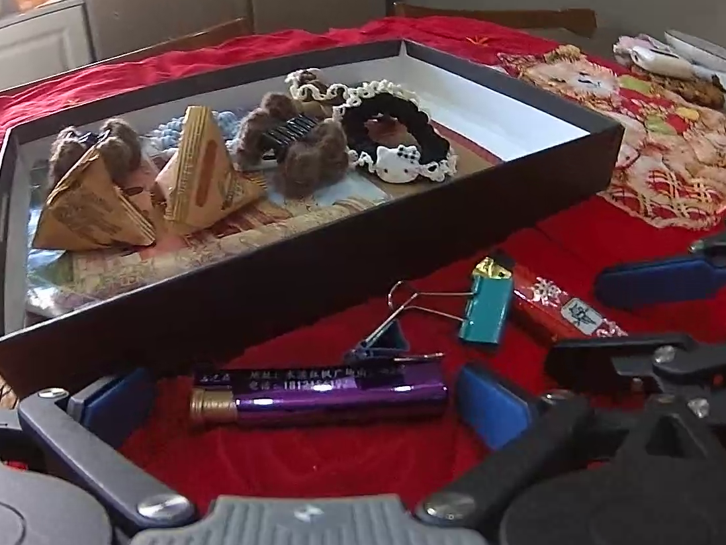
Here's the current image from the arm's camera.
Operator: On the screen, to get to the purple lighter, which vertical direction does the black-rimmed box near column 544, row 151 need to take?
Robot: down
Operator: Which way does the black-rimmed box near column 544, row 151 need to move relative to the camera to reach the red cloth near column 408, row 459, farther or closer?
Robot: closer
Operator: Is it left or right that the black-rimmed box near column 544, row 151 needs to move in order to be horizontally centred in the image?
Robot: left
Operator: Answer right or left: where is the red cloth near column 408, row 459 relative to the black-rimmed box near column 544, row 151 in the photo?
Robot: left
Operator: Starting at the red cloth near column 408, row 459 in the picture, would you move down or up to reach the black-rimmed box near column 544, row 151?
Robot: up
Operator: In the picture, is the purple lighter further left or further right than the black-rimmed box near column 544, row 151?
Robot: left
